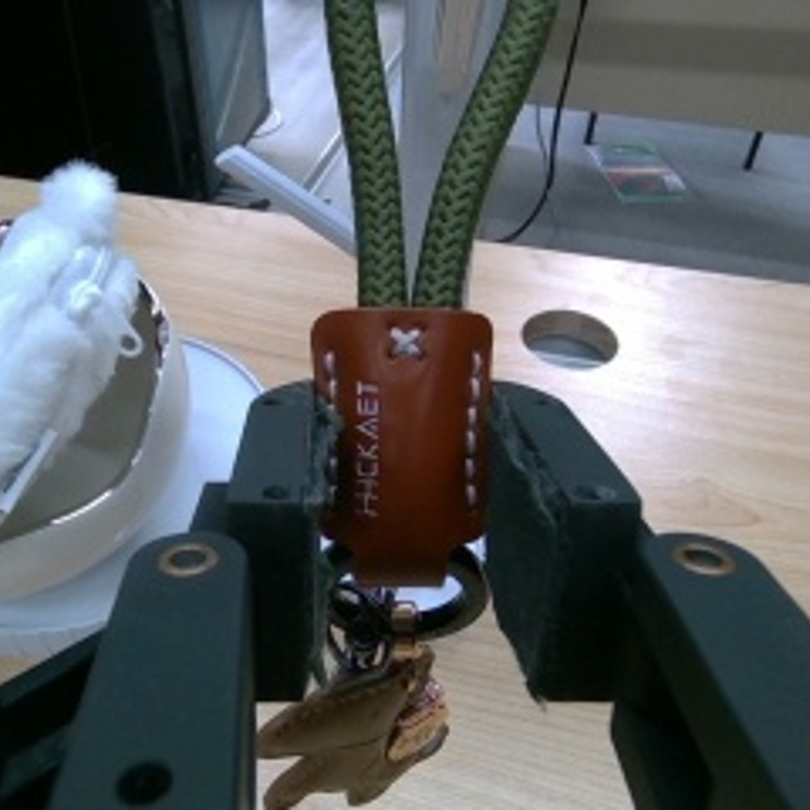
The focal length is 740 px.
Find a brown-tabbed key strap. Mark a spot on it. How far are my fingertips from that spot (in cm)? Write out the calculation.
Where the fingertips would meet: pixel (401, 447), depth: about 11.2 cm
Brown-tabbed key strap: pixel (399, 359), depth: about 8.9 cm
Ahead = object depth - fingertip depth = 8.9 - 11.2 = -2.3 cm
Right of the fingertips: about -0.2 cm
Down from the fingertips: about -1.2 cm
Distance = sqrt(ahead^2 + right^2 + down^2) = sqrt((-2.3)^2 + (-0.2)^2 + (-1.2)^2) = 2.6 cm
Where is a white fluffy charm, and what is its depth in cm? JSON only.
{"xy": [32, 335], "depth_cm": 18.9}
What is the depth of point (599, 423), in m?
0.342
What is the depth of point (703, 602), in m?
0.063
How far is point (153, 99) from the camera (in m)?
1.315
